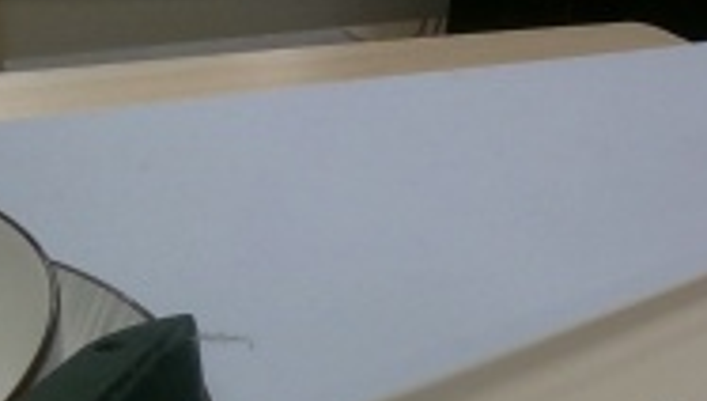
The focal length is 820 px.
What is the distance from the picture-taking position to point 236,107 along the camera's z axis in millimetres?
425

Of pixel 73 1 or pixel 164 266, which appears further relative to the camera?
pixel 73 1

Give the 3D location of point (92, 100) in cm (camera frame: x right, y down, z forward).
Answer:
(-13.2, -5.0, 45.3)

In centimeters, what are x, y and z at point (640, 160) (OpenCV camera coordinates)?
(15.5, -2.2, 43.3)

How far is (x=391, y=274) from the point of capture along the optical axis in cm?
31.4

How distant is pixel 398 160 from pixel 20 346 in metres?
0.242

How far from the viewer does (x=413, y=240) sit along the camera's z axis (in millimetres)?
336

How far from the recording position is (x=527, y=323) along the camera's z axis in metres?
0.297

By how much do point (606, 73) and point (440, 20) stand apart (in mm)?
1404

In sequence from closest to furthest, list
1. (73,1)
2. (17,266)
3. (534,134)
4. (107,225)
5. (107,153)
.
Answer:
(17,266), (107,225), (107,153), (534,134), (73,1)

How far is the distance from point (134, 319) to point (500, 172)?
22.0 cm

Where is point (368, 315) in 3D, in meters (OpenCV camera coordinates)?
(0.006, 0.041, 0.290)

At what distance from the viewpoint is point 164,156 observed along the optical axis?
37.1 cm

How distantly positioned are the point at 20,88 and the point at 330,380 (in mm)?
282

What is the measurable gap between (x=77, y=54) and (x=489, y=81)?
3.781ft

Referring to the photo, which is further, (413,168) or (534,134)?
(534,134)

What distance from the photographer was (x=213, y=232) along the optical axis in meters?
0.325

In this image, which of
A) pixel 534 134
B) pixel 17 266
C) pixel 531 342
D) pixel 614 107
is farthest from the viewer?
pixel 614 107

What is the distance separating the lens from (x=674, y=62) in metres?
0.589

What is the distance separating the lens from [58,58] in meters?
1.494

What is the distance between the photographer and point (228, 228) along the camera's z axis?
1.076 feet

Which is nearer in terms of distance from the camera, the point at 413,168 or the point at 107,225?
the point at 107,225
